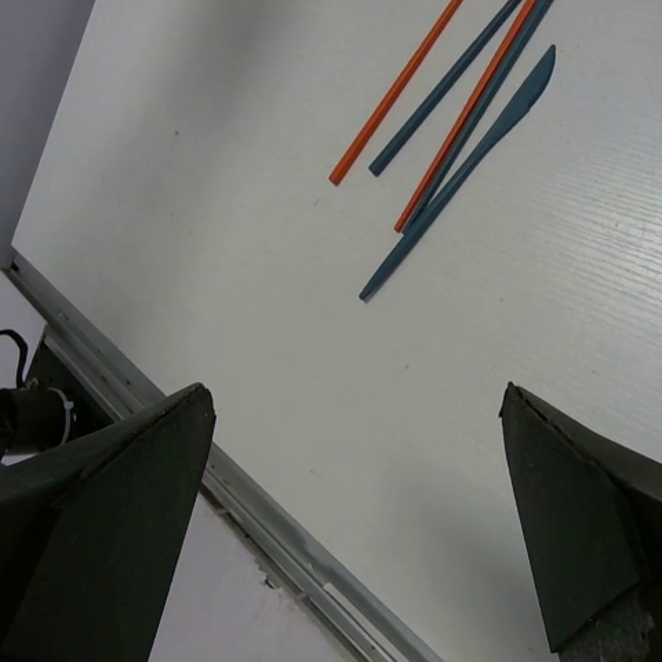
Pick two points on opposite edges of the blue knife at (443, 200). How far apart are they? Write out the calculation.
Actual size ≈ 18.4 cm
Endpoints: (364, 301), (555, 59)
Size in the image = √((555 - 364)² + (301 - 59)²) = 308 px
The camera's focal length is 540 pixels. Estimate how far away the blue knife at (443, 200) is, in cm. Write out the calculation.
Depth = focal length × actual size / size in the image = 540 × 18.4 / 308 = 32.3 cm
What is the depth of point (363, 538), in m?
0.34
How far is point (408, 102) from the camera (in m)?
0.36
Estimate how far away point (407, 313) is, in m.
0.34
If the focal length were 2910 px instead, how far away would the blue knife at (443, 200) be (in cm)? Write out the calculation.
Depth = focal length × actual size / size in the image = 2910 × 18.4 / 308 = 173.8 cm
